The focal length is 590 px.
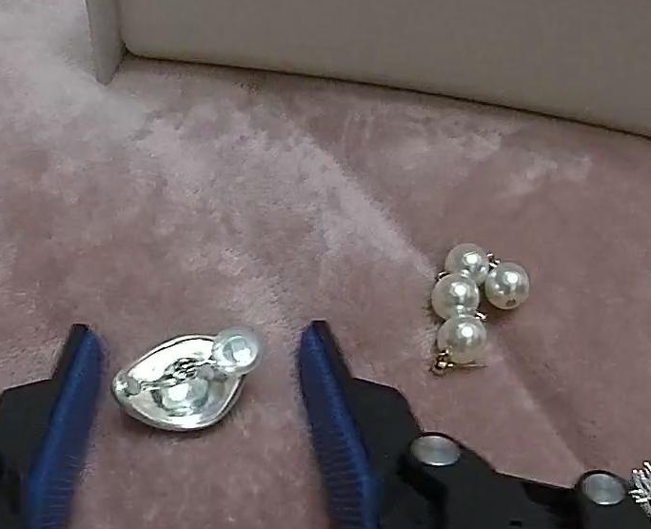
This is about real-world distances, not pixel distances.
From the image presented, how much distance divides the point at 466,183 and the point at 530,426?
0.08 metres

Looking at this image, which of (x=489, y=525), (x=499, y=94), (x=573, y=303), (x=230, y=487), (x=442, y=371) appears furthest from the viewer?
(x=499, y=94)

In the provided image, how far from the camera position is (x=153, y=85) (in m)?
0.18

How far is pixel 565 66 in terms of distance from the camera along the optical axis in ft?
0.61

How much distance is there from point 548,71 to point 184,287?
0.15 m

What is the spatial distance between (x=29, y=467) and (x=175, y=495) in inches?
1.16

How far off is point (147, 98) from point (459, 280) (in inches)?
4.30

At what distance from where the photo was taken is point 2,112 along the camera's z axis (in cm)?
14.5

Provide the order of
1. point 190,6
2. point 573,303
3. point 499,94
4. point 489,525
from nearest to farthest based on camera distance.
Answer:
point 489,525
point 573,303
point 190,6
point 499,94

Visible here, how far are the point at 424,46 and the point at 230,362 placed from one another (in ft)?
0.42

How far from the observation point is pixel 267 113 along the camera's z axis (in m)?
0.18

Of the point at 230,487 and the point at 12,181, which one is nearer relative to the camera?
the point at 230,487

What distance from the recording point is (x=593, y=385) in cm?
13.4

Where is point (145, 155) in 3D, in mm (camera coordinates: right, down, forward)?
(-48, -29, 150)

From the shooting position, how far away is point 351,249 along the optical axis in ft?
0.48

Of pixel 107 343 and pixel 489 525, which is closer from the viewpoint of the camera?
pixel 489 525

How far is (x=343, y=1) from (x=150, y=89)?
0.226 feet

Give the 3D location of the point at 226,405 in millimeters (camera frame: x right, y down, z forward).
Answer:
(-17, 26, 104)

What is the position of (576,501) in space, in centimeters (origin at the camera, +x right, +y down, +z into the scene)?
(3.9, 3.5, 7.7)

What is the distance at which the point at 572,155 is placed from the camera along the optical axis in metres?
0.19

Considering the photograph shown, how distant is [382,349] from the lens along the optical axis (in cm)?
12.6

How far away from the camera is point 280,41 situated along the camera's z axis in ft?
0.61

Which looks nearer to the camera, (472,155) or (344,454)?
(344,454)
